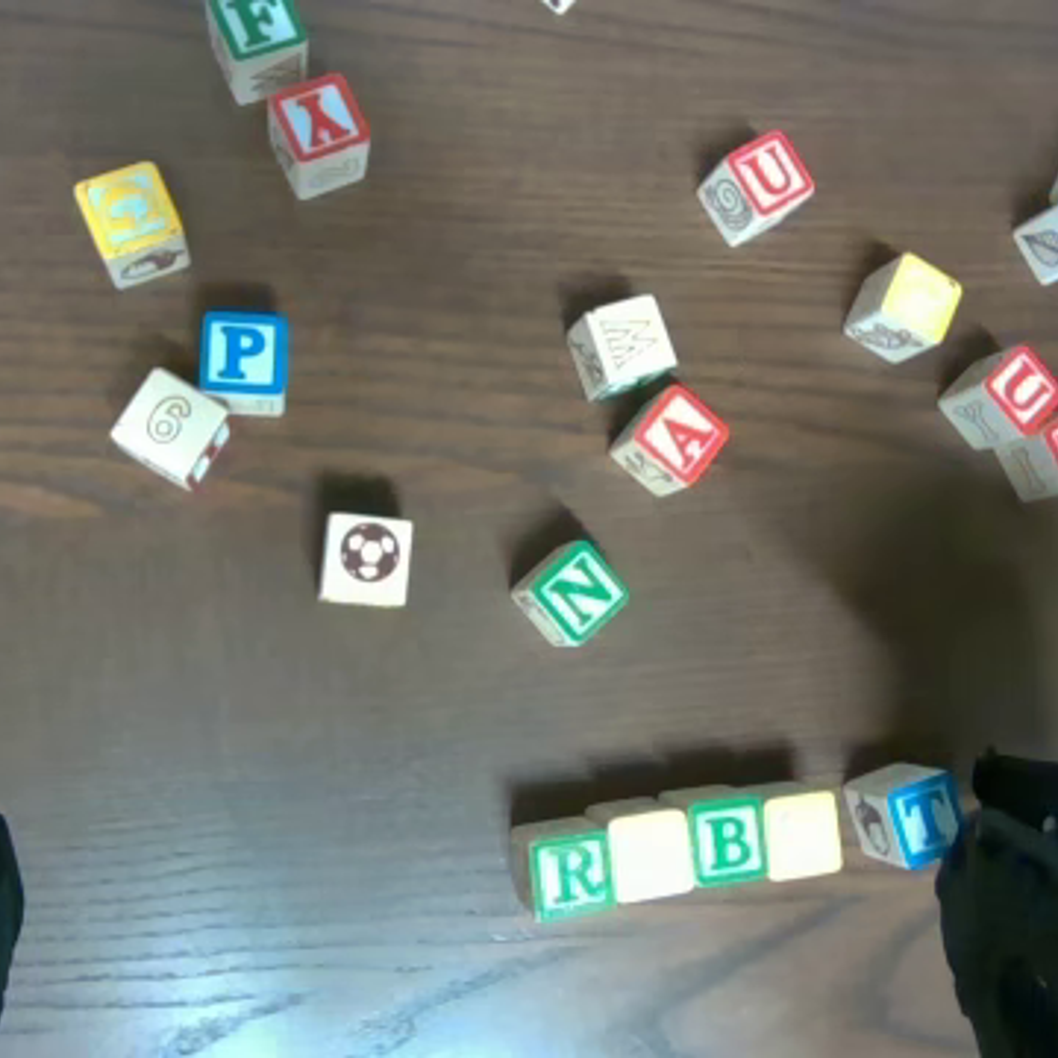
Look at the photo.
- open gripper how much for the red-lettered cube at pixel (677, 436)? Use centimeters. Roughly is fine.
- Probably around 4 centimeters.
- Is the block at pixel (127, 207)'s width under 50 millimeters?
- Yep
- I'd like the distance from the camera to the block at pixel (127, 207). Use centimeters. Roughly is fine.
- Estimated at 34 centimeters.
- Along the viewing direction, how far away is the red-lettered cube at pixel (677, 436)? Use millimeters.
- The depth is 367 millimeters.
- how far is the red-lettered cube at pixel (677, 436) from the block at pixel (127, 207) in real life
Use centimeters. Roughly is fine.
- Roughly 22 centimeters.
